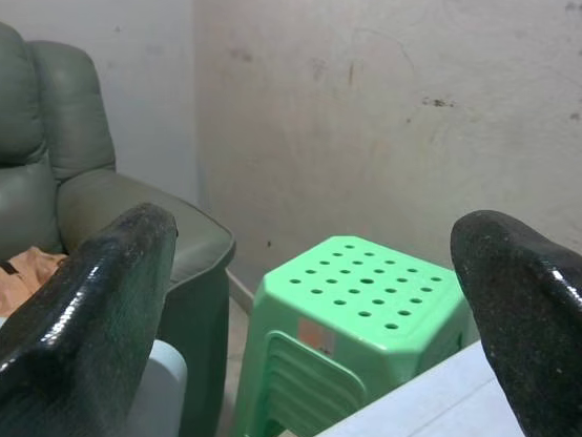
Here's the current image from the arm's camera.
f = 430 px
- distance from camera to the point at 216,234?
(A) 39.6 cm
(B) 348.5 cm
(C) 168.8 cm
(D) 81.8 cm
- (D)
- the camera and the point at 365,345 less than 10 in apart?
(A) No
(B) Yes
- (A)
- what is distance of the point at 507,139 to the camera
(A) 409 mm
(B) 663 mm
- (B)
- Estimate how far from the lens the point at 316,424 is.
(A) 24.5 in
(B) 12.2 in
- (A)
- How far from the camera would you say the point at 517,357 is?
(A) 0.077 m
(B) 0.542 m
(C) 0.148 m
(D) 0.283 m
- (A)
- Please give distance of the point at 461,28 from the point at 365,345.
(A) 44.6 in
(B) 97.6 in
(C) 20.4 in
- (C)
